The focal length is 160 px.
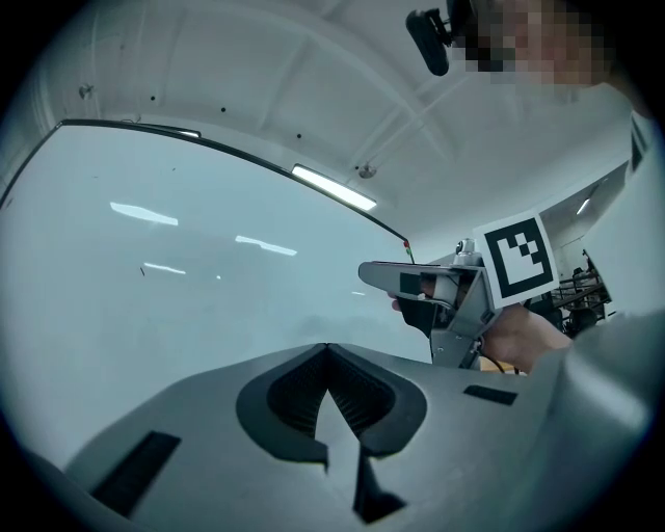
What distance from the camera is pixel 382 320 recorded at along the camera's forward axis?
36.3 cm

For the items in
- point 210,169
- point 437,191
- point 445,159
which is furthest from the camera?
point 437,191

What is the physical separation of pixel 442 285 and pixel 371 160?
1.909 metres

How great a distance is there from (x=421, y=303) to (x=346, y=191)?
6.210 ft

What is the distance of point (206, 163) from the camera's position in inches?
7.69

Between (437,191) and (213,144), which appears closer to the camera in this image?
(213,144)

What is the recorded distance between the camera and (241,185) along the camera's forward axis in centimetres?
23.1

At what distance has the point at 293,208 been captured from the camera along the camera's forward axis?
29.3cm

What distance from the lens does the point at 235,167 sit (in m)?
0.231

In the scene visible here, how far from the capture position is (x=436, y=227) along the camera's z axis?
8.352 feet

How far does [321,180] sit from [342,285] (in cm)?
163.3

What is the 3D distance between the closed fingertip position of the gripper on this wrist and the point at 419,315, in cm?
13.0

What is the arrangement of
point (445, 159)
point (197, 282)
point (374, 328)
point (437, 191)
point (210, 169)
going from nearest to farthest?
point (197, 282)
point (210, 169)
point (374, 328)
point (445, 159)
point (437, 191)

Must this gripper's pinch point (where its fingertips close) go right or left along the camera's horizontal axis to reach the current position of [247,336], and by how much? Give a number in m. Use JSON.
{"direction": "left", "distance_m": 0.114}

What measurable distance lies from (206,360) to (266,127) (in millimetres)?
2497

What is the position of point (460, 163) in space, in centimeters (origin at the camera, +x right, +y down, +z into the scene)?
(237.8, -189.5, 209.2)

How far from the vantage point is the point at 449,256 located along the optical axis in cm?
229.2

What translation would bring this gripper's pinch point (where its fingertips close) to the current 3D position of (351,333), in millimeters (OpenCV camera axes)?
(30, 76, 177)

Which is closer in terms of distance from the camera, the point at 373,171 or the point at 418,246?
the point at 373,171

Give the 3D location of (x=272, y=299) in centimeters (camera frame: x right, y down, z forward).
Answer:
(-8.4, 4.8, 21.3)

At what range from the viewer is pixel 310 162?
2058 millimetres

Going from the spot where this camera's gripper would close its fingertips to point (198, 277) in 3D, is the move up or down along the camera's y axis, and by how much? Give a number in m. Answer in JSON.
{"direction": "up", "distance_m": 0.039}

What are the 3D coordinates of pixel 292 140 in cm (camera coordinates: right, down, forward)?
(-55.0, -176.0, 181.8)

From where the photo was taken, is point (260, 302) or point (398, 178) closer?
point (260, 302)

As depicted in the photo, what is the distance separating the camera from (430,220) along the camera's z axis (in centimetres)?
264.7

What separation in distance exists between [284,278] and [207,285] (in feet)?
0.353

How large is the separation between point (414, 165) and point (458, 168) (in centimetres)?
90.6
